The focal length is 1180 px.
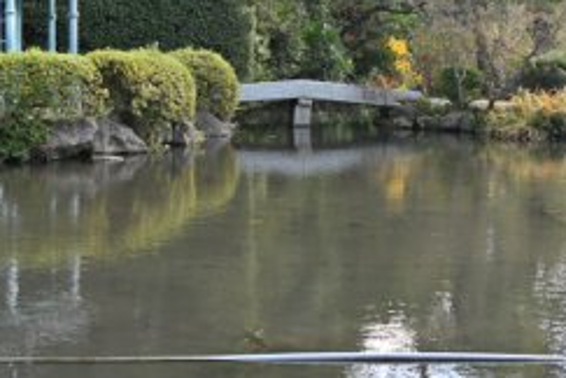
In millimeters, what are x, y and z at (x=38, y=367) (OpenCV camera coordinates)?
(-1277, 928, 6163)

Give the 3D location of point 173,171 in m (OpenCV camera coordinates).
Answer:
(-1.43, -0.23, 15.32)

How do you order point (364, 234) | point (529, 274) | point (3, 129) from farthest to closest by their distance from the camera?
point (3, 129)
point (364, 234)
point (529, 274)

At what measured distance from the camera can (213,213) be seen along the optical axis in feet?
38.4

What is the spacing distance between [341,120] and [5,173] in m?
11.2

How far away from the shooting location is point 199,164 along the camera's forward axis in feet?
53.3

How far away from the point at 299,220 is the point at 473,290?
10.9 feet

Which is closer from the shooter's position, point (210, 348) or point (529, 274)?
point (210, 348)

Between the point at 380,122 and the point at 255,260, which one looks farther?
the point at 380,122

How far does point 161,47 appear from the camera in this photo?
21504 mm

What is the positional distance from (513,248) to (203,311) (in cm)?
347

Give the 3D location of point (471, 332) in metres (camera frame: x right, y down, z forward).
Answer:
(1.11, 0.84, 7.09)

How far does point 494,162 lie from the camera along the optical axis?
17.4 metres

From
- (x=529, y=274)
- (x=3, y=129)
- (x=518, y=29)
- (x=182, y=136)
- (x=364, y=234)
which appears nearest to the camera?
(x=529, y=274)

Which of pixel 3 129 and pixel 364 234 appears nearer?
pixel 364 234

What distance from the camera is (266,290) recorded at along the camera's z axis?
8123 millimetres

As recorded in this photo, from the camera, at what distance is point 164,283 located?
27.2 feet

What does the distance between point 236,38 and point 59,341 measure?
15691 mm

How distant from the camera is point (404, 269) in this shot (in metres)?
8.94

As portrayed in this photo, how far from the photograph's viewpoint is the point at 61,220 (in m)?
11.0

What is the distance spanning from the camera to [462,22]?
74.4ft

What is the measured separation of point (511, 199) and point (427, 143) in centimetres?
750

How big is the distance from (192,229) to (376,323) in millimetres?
3722
